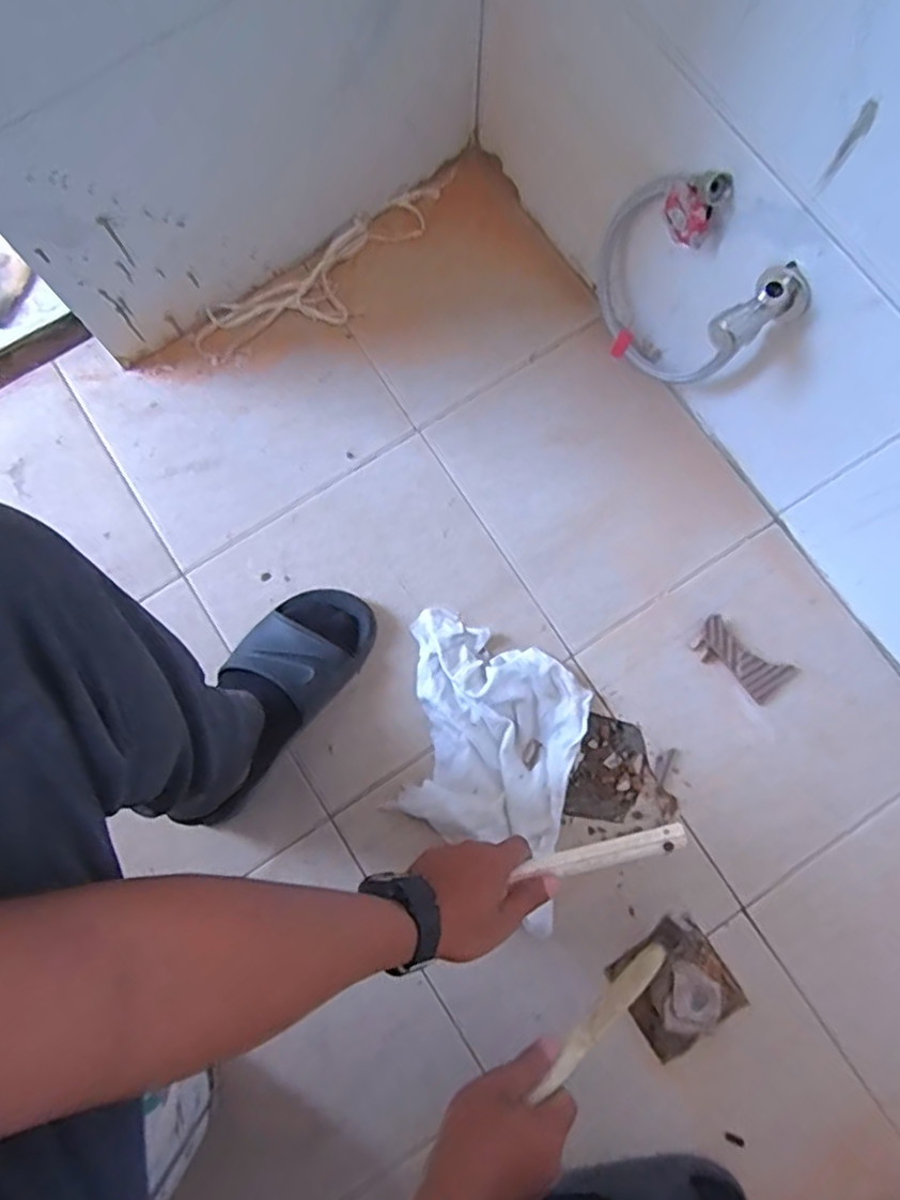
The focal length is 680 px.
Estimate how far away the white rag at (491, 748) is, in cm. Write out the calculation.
Opposite edges: (487, 629), (451, 840)
Actual size ≈ 21.0 cm
Apparent size = √((487 - 451)² + (840 - 629)²) = 214 px
Distance from the camera = focal length · actual size / apparent size = 680 · 21.0 / 214 = 66.7 cm
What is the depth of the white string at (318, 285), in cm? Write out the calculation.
Opposite edges: (194, 346), (452, 176)
Actual size ≈ 34.7 cm
Apparent size = √((452 - 194)² + (346 - 176)²) = 309 px
Distance from the camera = focal length · actual size / apparent size = 680 · 34.7 / 309 = 76.4 cm
